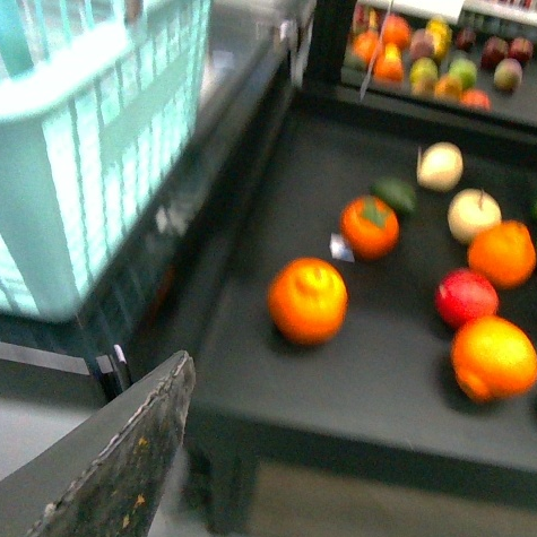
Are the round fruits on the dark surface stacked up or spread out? spread out
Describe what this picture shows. A blurry view of a dark display surface with scattered orange, red and pale fruits or vegetables, a pale teal basket on the left, more produce in the background, and part of a dark gripper in the lower left corner.
How deep is the teal basket near (85, 147) relative to the fingertips, in the gripper's pointing direction? 206 mm
Should you shift left or right to be lined up with the teal basket near (85, 147)? Left
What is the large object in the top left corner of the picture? a pale teal plastic basket
